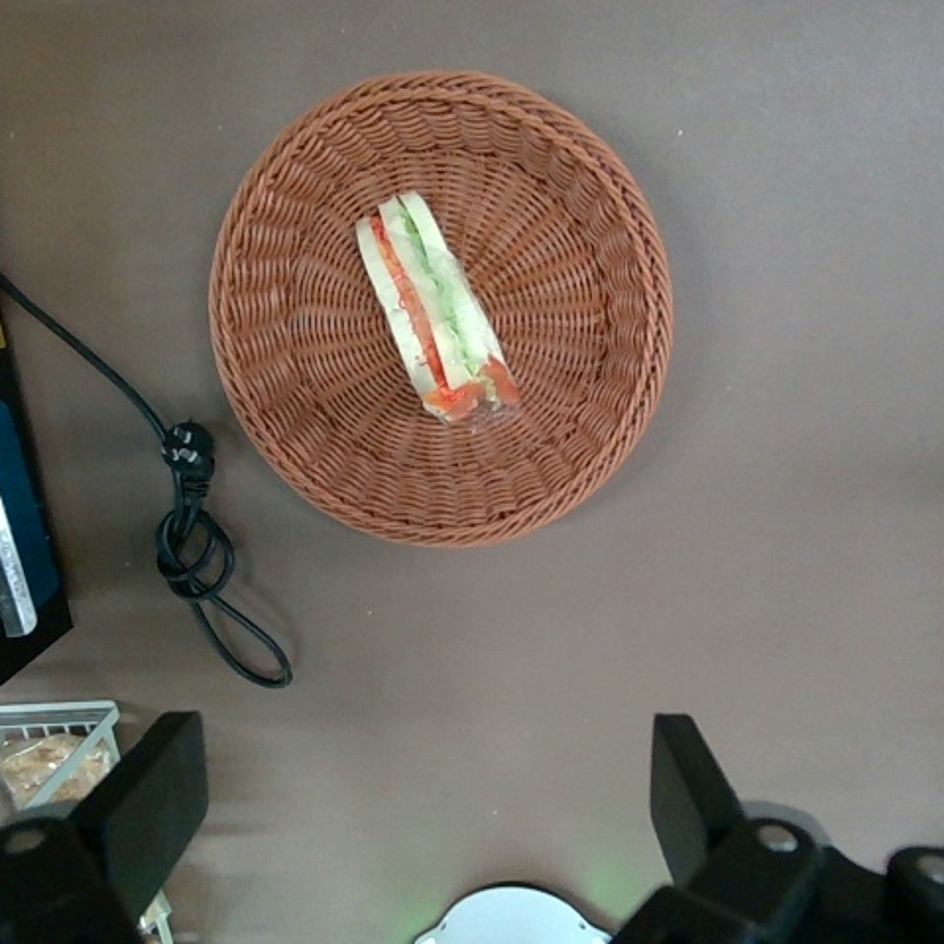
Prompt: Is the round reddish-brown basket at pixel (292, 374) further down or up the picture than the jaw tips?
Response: Up

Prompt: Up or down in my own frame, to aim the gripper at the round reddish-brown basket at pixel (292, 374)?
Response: Up

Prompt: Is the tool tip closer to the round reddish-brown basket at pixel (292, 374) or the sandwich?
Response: The sandwich

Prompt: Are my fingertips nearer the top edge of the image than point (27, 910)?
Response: Yes

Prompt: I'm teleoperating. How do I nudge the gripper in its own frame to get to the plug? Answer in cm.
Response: 20.0 cm to the left / 0.8 cm up / 39.0 cm forward

